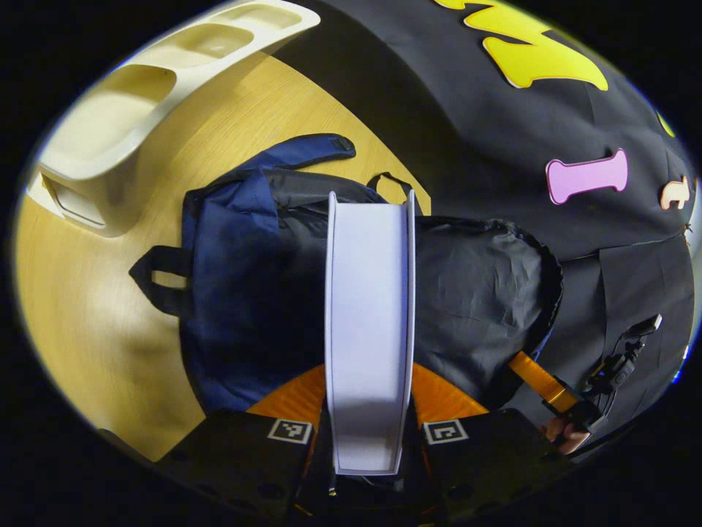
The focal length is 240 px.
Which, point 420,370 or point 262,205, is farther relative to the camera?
point 262,205

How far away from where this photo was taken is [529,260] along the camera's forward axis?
18.0cm

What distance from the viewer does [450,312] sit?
7.42 inches

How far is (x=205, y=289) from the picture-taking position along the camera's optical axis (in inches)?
6.96

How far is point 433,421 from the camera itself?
0.068m

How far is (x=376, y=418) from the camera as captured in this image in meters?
0.088

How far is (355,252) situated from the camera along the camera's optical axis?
97 millimetres

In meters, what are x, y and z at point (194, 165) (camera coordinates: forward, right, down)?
(0.194, -0.179, -0.124)

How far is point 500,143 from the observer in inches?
14.09

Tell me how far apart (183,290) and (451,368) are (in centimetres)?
26.6

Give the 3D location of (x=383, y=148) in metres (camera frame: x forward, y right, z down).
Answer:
(0.495, 0.072, -0.315)

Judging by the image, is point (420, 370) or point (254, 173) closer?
point (420, 370)

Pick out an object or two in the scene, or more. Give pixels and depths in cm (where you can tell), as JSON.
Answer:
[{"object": "wooden table", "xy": [88, 308]}, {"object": "cream bookshelf", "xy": [148, 94]}, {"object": "book", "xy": [368, 308], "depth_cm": 9.5}, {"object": "blue schoolbag", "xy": [236, 279], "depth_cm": 19.8}]

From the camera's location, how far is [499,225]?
0.191m

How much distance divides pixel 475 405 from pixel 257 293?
204mm

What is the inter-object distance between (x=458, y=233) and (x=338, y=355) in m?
0.173

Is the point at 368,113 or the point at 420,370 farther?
the point at 368,113

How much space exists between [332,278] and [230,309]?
0.490 feet
